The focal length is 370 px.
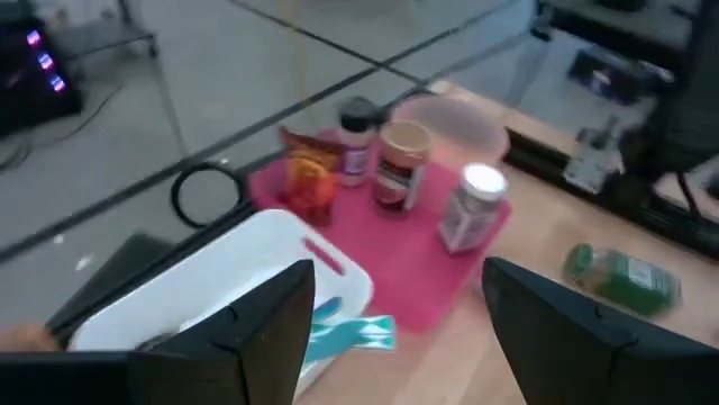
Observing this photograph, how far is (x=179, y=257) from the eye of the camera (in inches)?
15.25

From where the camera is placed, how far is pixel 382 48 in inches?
114.41

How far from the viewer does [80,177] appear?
1613 mm

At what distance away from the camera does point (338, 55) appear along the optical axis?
2.742m

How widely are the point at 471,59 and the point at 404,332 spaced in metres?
3.011

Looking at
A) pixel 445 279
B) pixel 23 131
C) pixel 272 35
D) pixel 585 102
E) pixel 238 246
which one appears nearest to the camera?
pixel 238 246

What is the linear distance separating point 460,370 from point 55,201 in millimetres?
1804

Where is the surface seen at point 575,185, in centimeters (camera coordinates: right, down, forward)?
(31.6, -3.1, 53.5)

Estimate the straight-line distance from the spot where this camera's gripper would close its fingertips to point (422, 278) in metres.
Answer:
0.318

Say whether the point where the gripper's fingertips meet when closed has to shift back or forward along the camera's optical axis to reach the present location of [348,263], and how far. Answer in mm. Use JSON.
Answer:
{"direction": "forward", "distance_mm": 217}

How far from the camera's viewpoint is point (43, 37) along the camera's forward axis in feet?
5.642

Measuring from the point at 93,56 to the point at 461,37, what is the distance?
2.827 meters

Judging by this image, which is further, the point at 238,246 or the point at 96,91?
the point at 96,91

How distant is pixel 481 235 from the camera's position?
415 mm

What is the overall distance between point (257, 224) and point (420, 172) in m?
0.191

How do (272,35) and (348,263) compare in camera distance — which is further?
(272,35)

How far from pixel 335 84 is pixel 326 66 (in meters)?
0.270

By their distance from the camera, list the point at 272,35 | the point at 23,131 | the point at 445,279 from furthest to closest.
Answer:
the point at 272,35 → the point at 23,131 → the point at 445,279

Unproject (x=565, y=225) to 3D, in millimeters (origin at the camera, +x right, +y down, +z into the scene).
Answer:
(281, 27, 501)

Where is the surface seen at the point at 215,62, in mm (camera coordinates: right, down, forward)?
(-1007, -981, 2473)

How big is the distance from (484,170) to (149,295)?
1.108ft

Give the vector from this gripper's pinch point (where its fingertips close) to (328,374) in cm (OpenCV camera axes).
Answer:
(-4.1, 13.4, 22.2)

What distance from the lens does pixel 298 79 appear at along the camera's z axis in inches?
95.66

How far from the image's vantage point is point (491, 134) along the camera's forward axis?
1.778ft

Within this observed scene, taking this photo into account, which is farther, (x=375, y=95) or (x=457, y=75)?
(x=457, y=75)

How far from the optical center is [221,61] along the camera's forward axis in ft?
8.187

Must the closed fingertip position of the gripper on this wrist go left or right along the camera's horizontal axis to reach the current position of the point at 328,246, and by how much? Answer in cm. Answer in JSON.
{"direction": "left", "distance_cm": 4.1}
